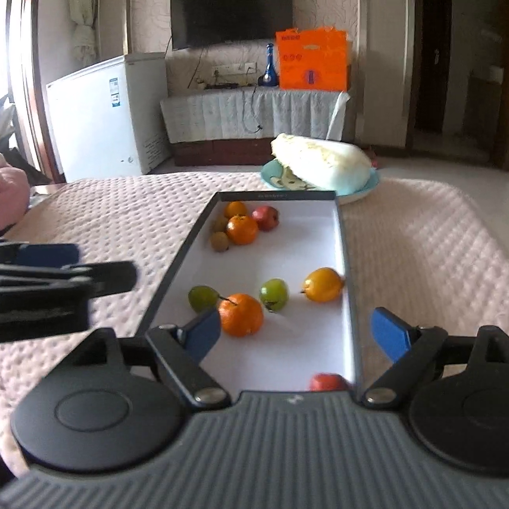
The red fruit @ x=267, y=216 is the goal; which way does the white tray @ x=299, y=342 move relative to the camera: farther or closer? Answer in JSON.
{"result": "farther"}
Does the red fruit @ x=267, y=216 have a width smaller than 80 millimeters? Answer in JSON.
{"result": true}
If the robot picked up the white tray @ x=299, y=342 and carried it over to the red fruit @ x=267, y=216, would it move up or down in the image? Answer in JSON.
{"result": "up"}
